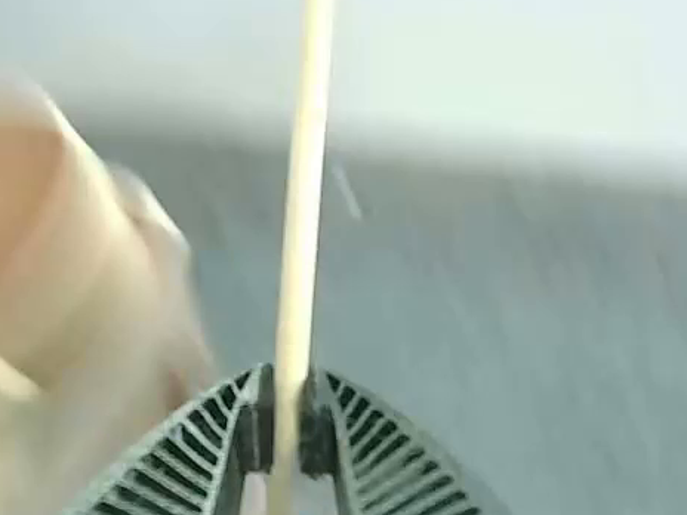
**The point at (253, 199) is how far from the camera? Reply in plain English.**
The point at (253, 199) appears at a camera distance of 37.9 cm.

**How far does the point at (671, 74) lie from the point of view of this shot? Reply in plain English.**
From the viewpoint of this photo, the point at (671, 74) is 35.8 cm away.

**The point at (459, 480) — depth? Reply in plain English.**
Looking through the camera, the point at (459, 480) is about 9.4 cm away.

**Compute the depth of the point at (194, 444) in camera coordinates. Reply in plain English.**
Seen from the camera, the point at (194, 444) lies at a depth of 10.1 cm.

**Check whether the distance from the camera to the point at (62, 85) exceeds 30 cm.**
yep

**What depth does the camera see the point at (514, 237) at? Reply in plain English.**
In this image, the depth of the point at (514, 237) is roughly 35.3 cm.

